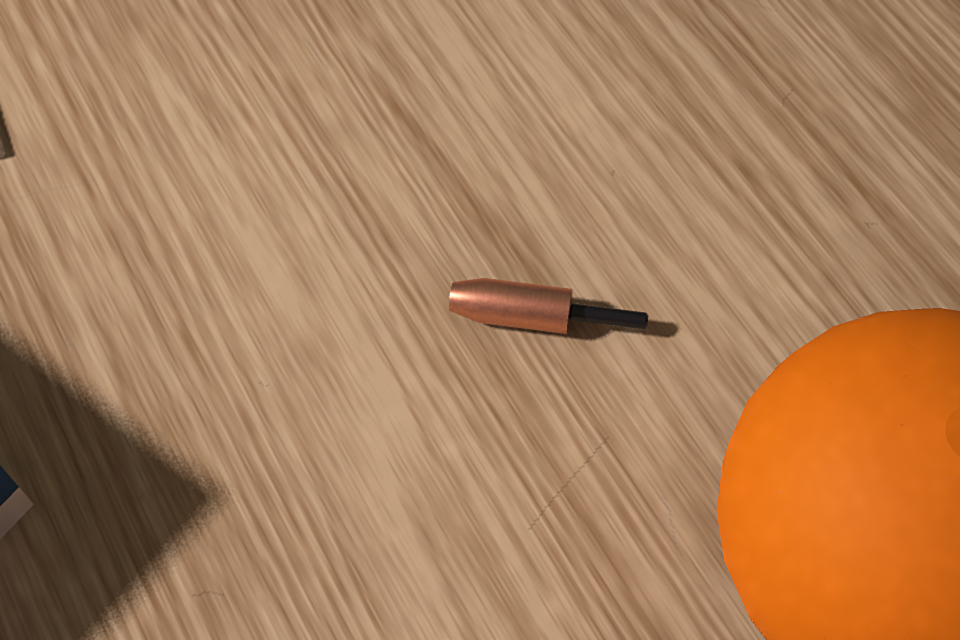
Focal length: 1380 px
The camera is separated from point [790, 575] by 9.4 inches.
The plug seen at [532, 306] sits 12.4 inches from the camera.
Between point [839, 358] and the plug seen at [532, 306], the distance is 3.4 inches.
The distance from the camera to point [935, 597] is 8.9 inches.
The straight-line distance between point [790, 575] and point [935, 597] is 1.0 inches.
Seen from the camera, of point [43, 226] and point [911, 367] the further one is point [43, 226].
